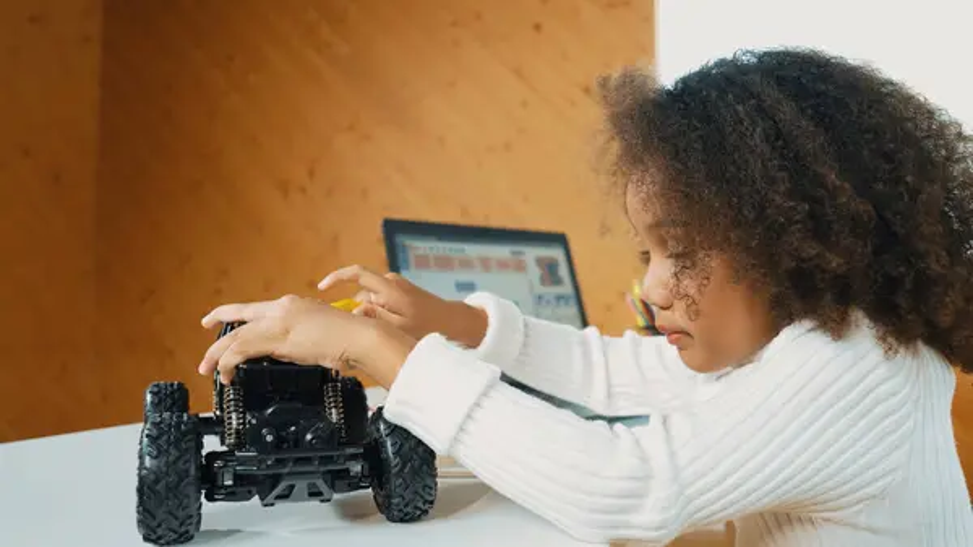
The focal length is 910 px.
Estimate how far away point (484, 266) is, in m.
1.406
